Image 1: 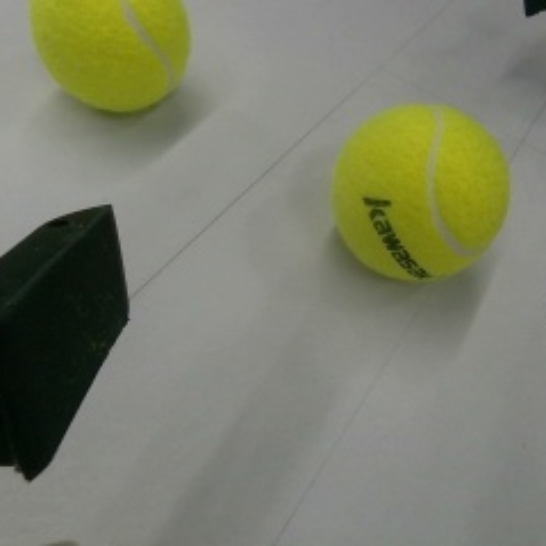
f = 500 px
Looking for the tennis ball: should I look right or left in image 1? right
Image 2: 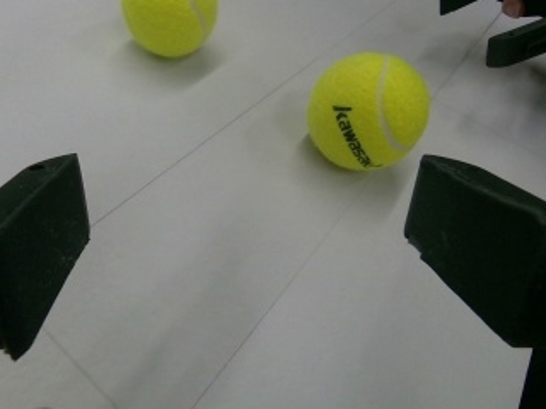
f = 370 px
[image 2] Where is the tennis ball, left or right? right
